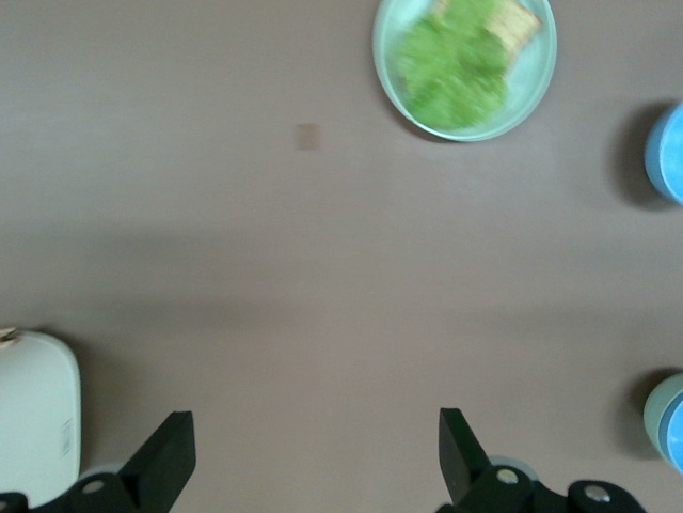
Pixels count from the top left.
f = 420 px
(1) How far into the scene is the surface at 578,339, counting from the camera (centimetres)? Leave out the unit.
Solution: 54.5
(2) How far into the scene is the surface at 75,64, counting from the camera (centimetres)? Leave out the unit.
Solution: 45.2
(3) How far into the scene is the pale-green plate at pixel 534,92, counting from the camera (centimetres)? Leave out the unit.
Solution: 46.7
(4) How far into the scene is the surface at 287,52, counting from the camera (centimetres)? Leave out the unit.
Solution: 46.2
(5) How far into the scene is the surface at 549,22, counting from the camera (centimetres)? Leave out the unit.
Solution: 45.8
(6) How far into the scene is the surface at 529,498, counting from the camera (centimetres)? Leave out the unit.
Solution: 9.7
